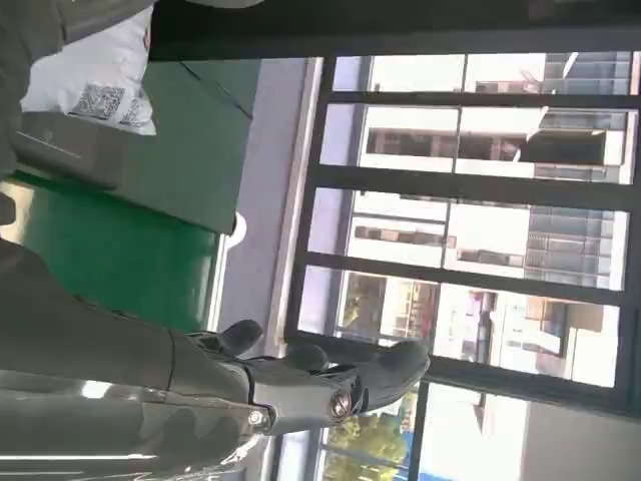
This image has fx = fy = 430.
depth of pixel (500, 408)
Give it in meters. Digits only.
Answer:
2.10
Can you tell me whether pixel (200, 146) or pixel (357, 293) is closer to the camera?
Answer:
pixel (200, 146)
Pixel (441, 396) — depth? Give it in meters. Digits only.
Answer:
2.19
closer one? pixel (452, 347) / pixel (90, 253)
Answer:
pixel (90, 253)
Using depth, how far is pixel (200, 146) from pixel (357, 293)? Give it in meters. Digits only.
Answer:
1.89
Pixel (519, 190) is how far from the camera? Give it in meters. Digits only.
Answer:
2.19
